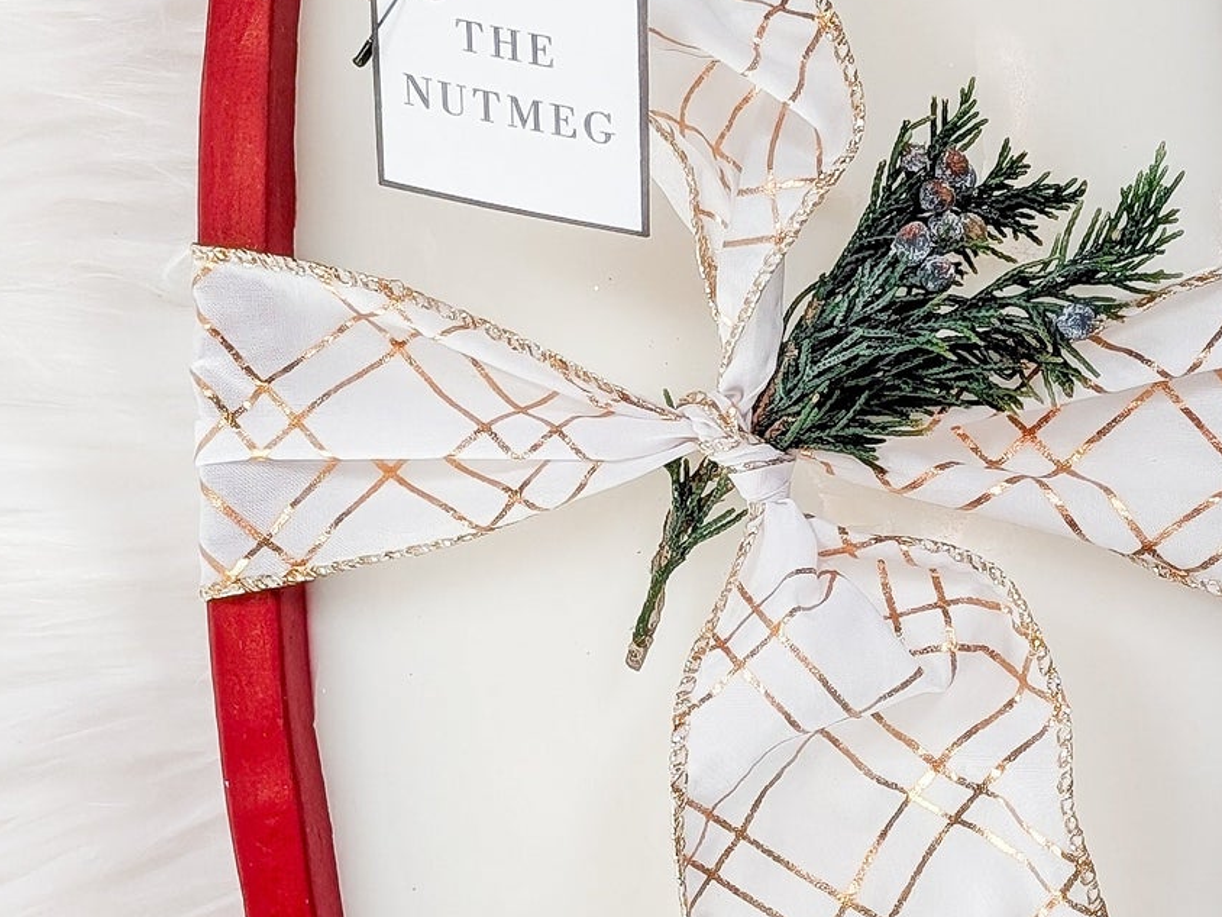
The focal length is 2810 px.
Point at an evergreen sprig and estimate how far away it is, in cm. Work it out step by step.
Pixel: (937, 312)
Opposite edges: (627, 651), (1163, 152)
Size in the image = √((1163 − 627)² + (651 − 152)²) = 732 px
True size ≈ 10.3 cm
Distance = focal length × true size ÷ size in the image = 2810 × 10.3 ÷ 732 = 39.5 cm
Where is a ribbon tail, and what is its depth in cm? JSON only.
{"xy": [875, 826], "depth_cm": 40.4}
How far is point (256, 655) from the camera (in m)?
0.41
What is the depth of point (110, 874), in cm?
46.6
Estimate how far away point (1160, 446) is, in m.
0.40
